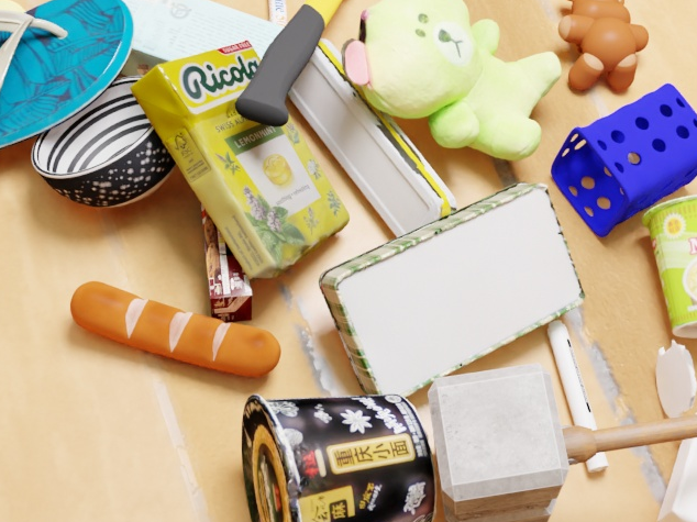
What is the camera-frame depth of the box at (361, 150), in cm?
87.8
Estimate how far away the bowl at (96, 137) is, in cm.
82.2
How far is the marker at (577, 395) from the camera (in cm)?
84.3
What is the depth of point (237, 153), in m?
0.782
